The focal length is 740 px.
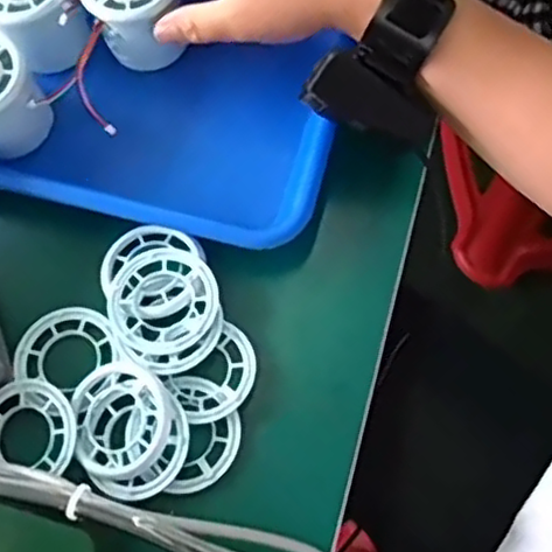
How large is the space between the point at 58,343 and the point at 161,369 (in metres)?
0.064

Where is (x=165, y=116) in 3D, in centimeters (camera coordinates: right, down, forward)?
(-6.9, -10.1, 46.4)

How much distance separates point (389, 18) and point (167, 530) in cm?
26.7

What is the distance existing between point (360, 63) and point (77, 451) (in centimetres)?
24.6

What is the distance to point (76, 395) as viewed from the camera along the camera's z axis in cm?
39.0

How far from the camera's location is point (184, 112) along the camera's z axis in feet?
1.529

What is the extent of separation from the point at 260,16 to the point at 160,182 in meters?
0.123

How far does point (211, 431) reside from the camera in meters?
0.387

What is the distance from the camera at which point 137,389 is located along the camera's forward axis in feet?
1.252

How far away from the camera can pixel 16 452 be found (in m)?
0.392

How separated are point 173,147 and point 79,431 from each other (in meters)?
0.180

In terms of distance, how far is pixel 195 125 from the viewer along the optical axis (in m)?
0.467

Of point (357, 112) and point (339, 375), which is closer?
point (357, 112)

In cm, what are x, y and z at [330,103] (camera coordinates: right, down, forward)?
(2.9, -9.1, 38.4)

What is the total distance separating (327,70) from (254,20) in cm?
5.0

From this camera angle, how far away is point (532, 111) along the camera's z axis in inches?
14.57

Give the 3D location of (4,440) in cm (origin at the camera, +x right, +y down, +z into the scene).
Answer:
(-13.9, 8.4, 39.4)

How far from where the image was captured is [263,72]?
1.525ft

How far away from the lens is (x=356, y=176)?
1.473 feet
